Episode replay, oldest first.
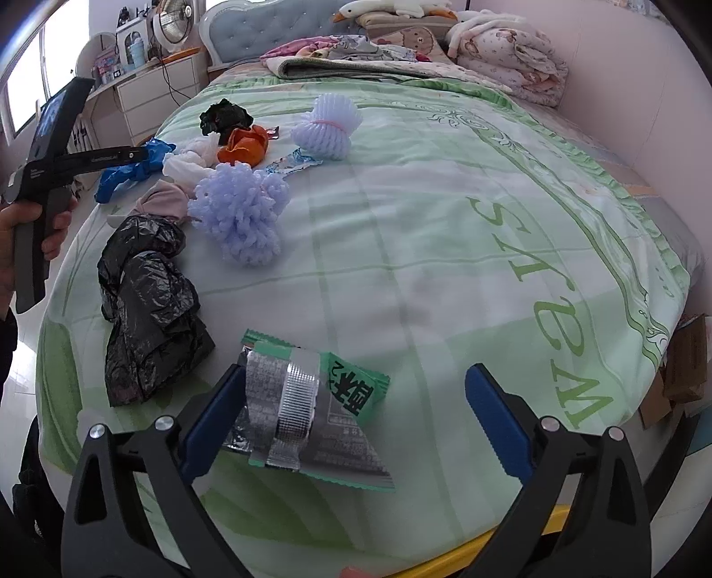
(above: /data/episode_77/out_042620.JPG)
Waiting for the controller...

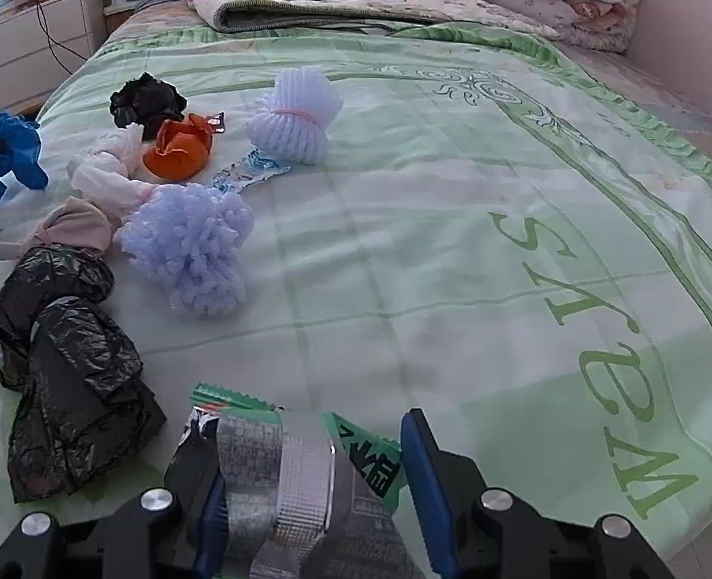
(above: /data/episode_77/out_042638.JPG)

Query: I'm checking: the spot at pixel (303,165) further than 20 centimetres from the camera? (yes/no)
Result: yes
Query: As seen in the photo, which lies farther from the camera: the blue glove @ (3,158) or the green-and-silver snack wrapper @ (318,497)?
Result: the blue glove
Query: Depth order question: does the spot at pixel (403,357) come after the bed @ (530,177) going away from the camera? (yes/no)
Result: no
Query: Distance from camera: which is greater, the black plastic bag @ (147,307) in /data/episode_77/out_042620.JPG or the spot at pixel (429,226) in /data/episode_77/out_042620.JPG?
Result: the spot at pixel (429,226) in /data/episode_77/out_042620.JPG
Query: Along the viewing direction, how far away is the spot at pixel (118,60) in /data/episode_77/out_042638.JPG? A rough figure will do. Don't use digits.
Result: fifty-two centimetres
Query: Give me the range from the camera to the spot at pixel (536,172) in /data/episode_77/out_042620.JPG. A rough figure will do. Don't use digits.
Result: thirty-two centimetres
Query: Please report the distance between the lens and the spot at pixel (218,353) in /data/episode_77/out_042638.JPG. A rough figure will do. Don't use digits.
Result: eighteen centimetres
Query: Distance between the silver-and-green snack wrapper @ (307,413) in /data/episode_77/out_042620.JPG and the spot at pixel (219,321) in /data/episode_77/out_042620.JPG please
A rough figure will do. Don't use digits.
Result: eight centimetres
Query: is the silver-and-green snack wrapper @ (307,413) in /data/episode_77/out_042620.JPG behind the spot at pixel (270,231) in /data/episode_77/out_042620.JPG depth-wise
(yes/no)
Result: no
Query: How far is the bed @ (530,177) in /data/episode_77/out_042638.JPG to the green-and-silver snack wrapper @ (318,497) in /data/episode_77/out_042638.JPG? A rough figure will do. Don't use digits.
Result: thirty-three centimetres
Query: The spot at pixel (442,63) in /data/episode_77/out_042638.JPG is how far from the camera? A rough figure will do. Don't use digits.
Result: fifty-nine centimetres
